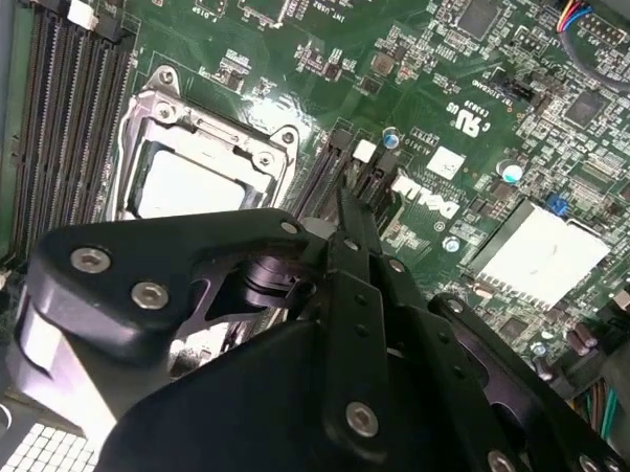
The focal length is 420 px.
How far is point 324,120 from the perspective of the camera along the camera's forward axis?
0.580 ft

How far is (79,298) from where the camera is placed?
0.065m

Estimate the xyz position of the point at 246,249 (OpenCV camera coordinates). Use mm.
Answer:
(-16, 3, 100)

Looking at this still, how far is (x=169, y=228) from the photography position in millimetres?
90

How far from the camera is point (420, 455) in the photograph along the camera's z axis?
6.8 cm

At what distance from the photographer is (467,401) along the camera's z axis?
0.249 ft

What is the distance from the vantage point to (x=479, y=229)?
19.7cm

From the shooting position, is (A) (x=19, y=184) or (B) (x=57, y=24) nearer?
(B) (x=57, y=24)

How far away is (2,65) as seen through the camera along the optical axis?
0.171 meters

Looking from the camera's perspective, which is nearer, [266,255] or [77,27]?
[266,255]

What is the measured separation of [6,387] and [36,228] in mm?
108

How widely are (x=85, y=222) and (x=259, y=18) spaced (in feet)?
0.447

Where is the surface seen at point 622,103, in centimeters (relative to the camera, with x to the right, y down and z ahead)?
(12.4, -5.4, 16.4)

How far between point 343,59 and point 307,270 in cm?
9.5

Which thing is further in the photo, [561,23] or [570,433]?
[561,23]

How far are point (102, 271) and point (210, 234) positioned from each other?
0.092 ft

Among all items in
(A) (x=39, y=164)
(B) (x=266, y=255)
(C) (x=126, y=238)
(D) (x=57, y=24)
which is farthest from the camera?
(A) (x=39, y=164)

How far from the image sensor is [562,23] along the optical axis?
0.453ft

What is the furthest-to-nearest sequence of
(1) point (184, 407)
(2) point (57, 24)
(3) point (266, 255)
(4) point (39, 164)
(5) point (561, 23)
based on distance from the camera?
(4) point (39, 164) > (2) point (57, 24) > (5) point (561, 23) > (3) point (266, 255) > (1) point (184, 407)

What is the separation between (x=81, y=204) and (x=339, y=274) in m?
0.162

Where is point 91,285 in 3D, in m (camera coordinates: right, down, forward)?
(-0.036, 0.008, 0.067)

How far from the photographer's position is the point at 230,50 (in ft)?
0.542

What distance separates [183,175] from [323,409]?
0.487ft
